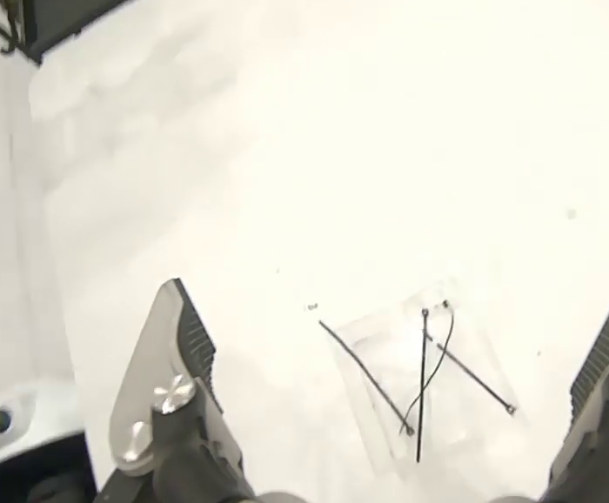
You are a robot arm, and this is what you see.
<question>how far is the white table near (429,76) from pixel (420,41) in real life
Report lengths in inches.</question>
<answer>1.8</answer>
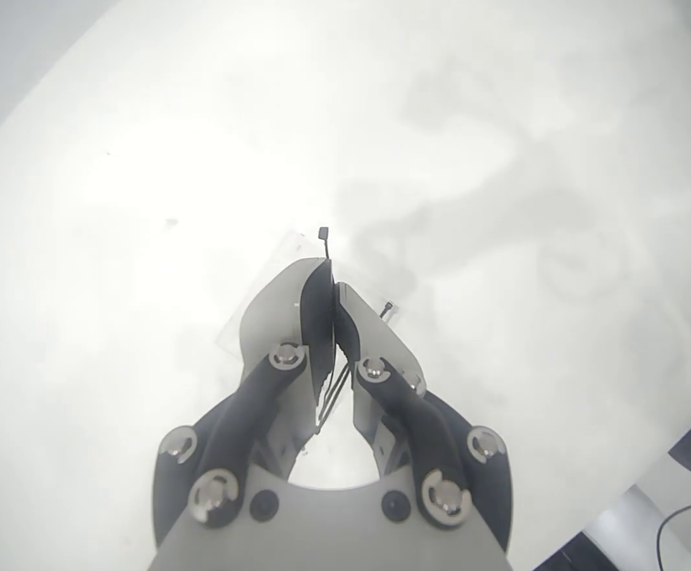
<question>how far is pixel (241,217) from pixel (352,307) in real life
Report lengths in inches.</question>
<answer>6.6</answer>
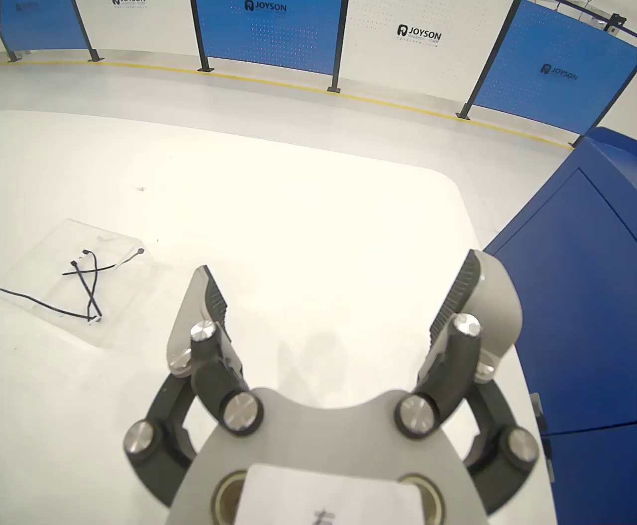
<question>how far is the table near (298,198) from the blue cabinet near (572,298) in real life
Report lengths in inches.</question>
<answer>13.8</answer>
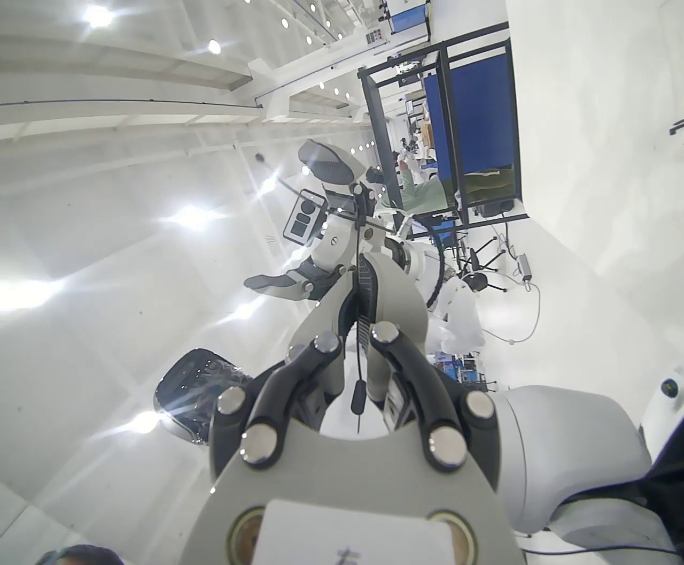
<question>how far is pixel (541,305) from pixel (610,239) in real life
Report lengths in inches.</question>
<answer>103.5</answer>
